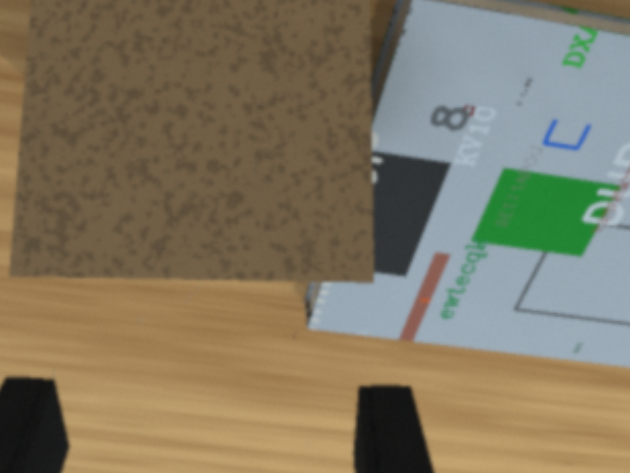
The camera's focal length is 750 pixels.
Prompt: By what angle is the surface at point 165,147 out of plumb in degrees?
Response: 44°.

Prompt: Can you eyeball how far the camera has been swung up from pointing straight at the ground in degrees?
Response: 39°.

